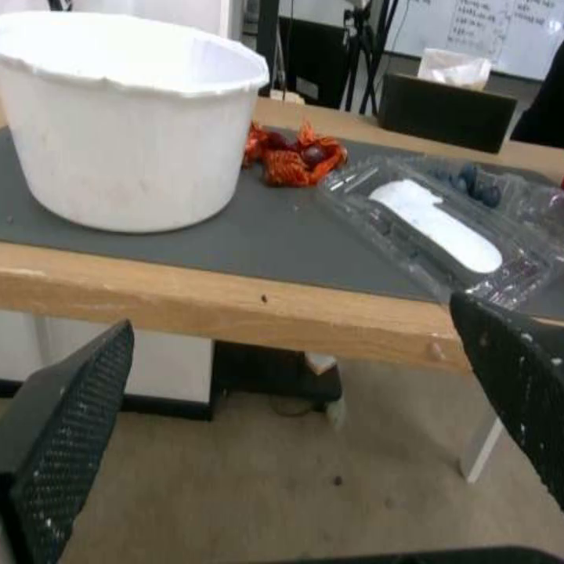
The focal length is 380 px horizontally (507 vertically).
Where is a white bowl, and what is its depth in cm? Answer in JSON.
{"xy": [128, 110], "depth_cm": 23.8}
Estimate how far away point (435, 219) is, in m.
0.33
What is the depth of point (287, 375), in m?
1.25
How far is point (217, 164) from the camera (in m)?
0.30
